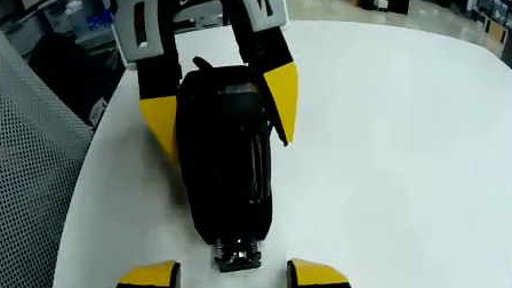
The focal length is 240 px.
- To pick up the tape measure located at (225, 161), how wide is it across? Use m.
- about 0.047 metres
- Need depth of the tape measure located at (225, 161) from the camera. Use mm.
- about 108 millimetres
